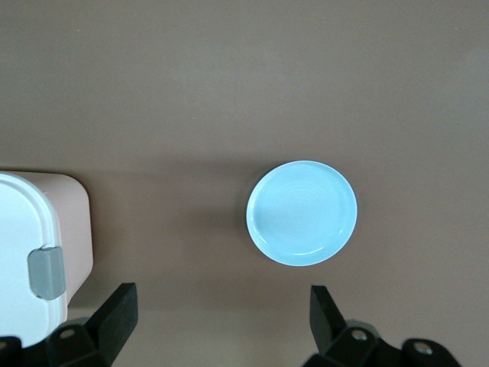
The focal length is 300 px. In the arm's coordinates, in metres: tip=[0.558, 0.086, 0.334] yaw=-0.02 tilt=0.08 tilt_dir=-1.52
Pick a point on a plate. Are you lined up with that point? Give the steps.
Plate: pixel (301, 210)
Spot straight below the gripper: (236, 181)
Gap right in the picture ~ 0.109 m
Gap up in the picture ~ -0.052 m
Picture right, in the arm's axes = (cos(yaw), sin(yaw)) = (cos(-0.02), sin(-0.02)) = (1.000, -0.020)
Picture up, in the arm's axes = (-sin(yaw), cos(yaw)) = (0.020, 1.000)
Move = gap right * picture right + gap up * picture up = 0.109 * (1.000, -0.020) + (-0.052) * (0.020, 1.000) = (0.108, -0.054) m
Goal = tip + move = (0.558, 0.086) + (0.108, -0.054) = (0.666, 0.032) m
Length of the move = sqrt(0.108**2 + (-0.054)**2) = 0.121 m
Lined up (within 0.02 m)? 0.121 >= 0.02, so no
